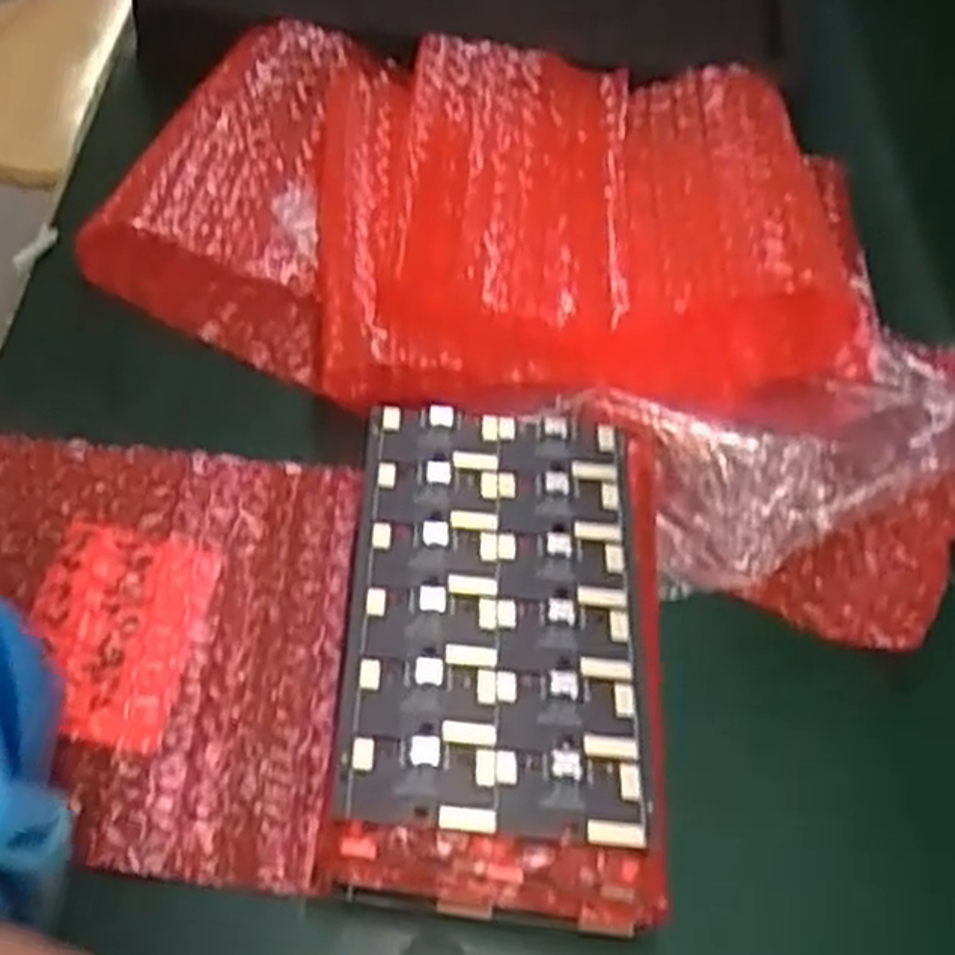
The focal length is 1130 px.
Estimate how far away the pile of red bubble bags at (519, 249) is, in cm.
42.7
